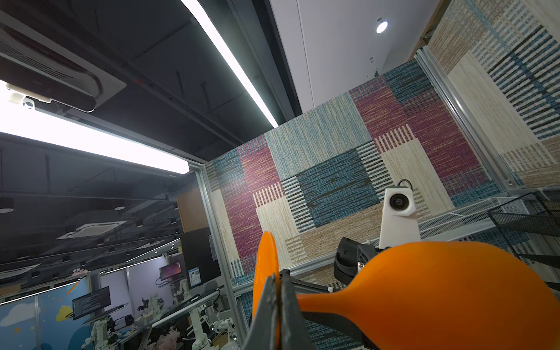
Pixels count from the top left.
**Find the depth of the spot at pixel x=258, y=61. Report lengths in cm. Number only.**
259.8

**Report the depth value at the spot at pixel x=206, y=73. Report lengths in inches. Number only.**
107.4

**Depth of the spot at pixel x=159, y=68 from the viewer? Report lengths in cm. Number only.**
243.2

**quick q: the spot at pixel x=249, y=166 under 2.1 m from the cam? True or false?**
True

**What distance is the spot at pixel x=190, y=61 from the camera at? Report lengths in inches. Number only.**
98.6

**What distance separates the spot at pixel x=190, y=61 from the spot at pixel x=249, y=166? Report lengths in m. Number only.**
2.304

